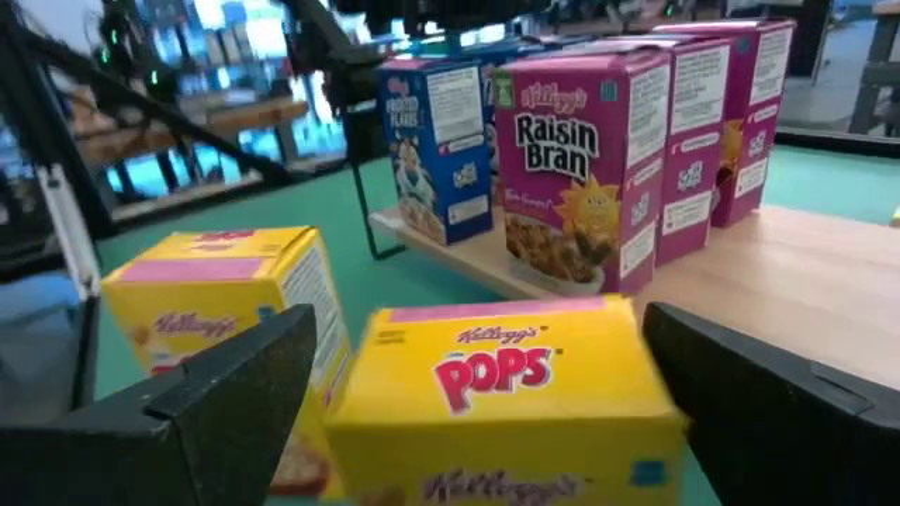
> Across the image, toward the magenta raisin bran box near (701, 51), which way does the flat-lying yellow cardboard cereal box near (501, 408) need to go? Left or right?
right
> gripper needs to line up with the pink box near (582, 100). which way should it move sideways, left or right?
right
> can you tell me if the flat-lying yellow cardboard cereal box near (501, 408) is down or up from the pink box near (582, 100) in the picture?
down
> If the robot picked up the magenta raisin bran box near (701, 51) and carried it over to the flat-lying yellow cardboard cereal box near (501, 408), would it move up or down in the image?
down
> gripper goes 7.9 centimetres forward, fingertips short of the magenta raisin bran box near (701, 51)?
yes
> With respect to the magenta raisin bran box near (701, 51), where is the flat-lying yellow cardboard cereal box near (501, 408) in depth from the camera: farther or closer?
closer
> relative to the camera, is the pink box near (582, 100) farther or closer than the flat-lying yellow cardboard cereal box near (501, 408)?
farther
